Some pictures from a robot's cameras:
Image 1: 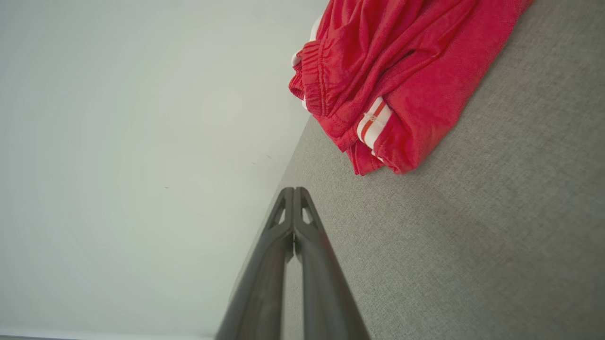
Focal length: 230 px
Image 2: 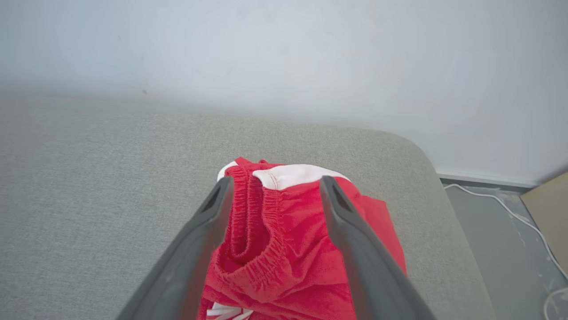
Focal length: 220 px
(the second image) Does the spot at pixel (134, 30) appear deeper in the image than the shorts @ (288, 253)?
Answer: Yes
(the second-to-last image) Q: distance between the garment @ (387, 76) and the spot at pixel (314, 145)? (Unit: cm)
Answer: ~18.5 cm
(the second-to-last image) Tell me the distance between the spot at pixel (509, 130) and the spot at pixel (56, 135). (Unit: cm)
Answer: ~78.5 cm
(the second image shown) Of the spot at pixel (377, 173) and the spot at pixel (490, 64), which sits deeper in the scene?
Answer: The spot at pixel (490, 64)
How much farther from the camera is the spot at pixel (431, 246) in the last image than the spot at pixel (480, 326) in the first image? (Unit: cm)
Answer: 16.2 cm
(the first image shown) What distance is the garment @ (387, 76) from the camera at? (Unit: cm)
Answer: ~16.1 cm
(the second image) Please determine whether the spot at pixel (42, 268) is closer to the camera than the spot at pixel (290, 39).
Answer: Yes
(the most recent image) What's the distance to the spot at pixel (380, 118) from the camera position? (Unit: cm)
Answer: ~51.7 cm
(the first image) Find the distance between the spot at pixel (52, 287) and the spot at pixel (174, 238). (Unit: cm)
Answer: ~48.0 cm
